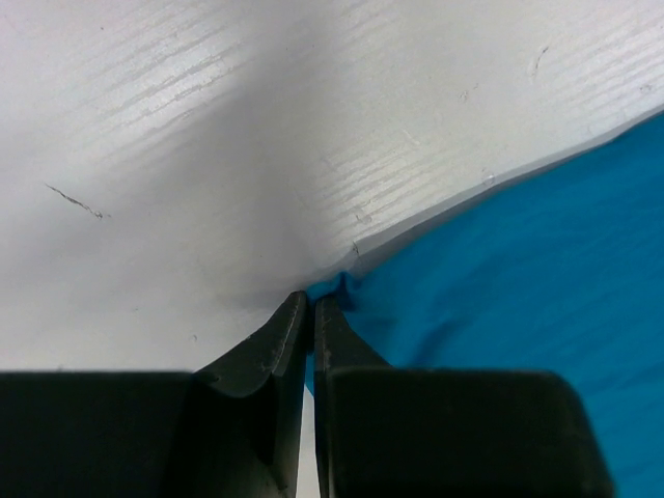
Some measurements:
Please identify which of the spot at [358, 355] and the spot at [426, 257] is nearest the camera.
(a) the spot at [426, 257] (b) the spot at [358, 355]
(b)
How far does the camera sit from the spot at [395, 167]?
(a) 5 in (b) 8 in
(a)
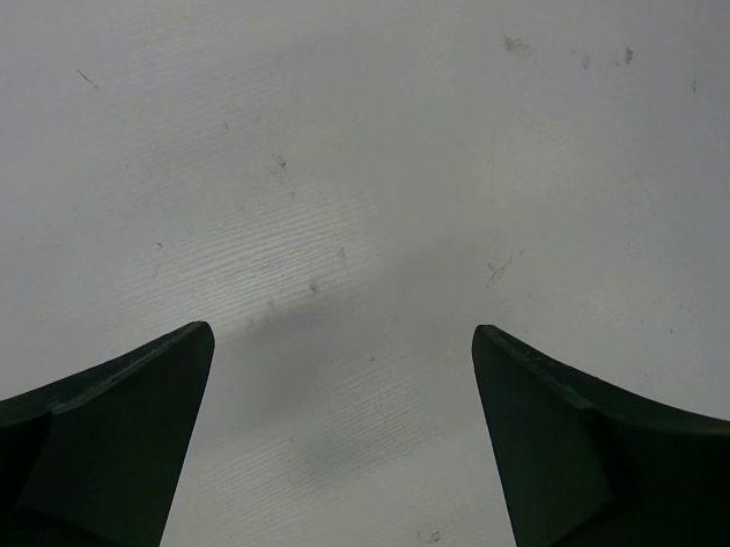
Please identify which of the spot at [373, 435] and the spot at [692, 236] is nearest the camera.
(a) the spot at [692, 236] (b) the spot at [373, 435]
(b)
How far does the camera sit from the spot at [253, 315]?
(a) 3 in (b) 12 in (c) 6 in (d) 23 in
(b)
